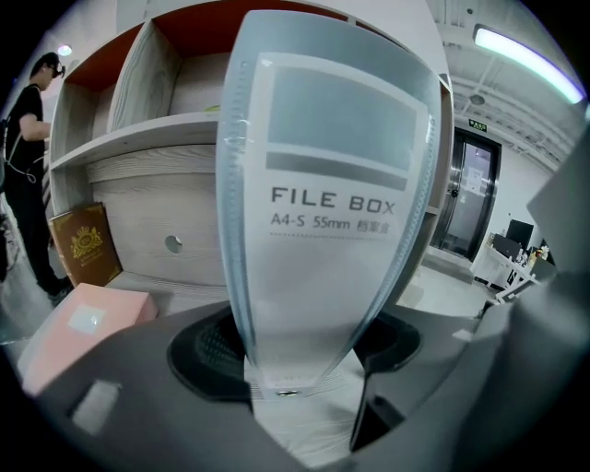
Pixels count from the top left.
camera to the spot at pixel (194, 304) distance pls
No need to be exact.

10in

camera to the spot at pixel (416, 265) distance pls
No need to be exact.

10in

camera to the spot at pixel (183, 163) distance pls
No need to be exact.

8in

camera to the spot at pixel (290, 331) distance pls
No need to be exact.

3in

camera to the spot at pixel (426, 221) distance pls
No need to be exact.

9in

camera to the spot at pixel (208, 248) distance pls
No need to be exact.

11in

